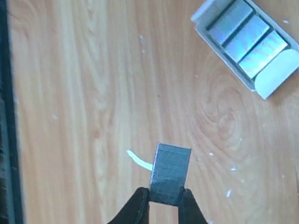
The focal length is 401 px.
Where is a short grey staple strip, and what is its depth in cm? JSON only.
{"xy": [170, 174], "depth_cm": 14.5}
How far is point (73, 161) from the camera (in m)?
0.28
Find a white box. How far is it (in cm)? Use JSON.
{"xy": [248, 39], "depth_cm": 22.2}
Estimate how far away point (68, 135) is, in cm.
28.4
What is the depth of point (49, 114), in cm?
29.4
